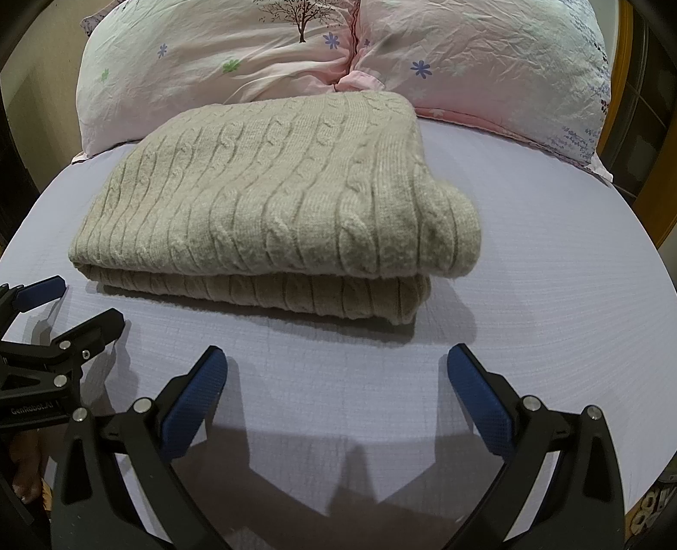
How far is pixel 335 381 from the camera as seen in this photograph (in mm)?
107

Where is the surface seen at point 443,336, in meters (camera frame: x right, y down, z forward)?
(0.050, 0.030, 0.118)

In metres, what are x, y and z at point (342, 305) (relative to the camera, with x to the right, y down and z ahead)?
(0.002, 0.013, 0.115)

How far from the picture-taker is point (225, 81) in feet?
0.821

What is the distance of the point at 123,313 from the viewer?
0.411 ft

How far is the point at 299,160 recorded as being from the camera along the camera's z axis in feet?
0.405

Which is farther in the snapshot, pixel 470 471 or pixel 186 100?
pixel 186 100

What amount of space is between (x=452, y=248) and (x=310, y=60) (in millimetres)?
333

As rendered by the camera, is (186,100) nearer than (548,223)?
No

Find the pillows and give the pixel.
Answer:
(296, 51)

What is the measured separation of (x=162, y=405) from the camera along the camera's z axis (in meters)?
0.064

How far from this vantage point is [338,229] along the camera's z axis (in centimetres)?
8.5

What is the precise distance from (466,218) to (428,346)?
6.4 cm

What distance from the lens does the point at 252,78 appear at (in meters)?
0.254

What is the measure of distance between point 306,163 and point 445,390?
124mm

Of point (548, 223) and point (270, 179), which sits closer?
point (270, 179)

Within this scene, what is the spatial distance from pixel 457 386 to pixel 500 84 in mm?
351

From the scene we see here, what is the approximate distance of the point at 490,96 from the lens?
241 mm
